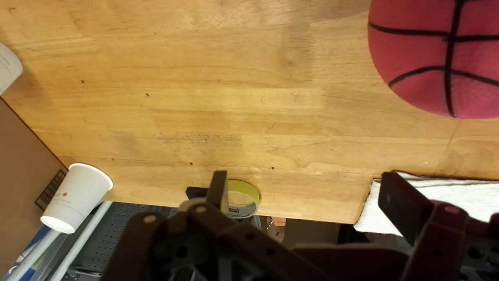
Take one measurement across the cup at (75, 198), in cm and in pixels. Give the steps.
Actual span ≈ 6.8 cm
Edges: (58, 189), (92, 208)
Apparent span = √((92 − 58)² + (208 − 189)²) = 39 px
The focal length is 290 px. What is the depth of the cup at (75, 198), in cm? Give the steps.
Distance from the camera = focal length × actual span ÷ apparent span = 290 × 6.8 ÷ 39 = 50.6 cm
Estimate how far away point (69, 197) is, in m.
0.508
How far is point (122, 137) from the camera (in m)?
0.466
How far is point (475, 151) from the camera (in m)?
0.352
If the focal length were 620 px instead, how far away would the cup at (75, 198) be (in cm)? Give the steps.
Distance from the camera = focal length × actual span ÷ apparent span = 620 × 6.8 ÷ 39 = 108.1 cm
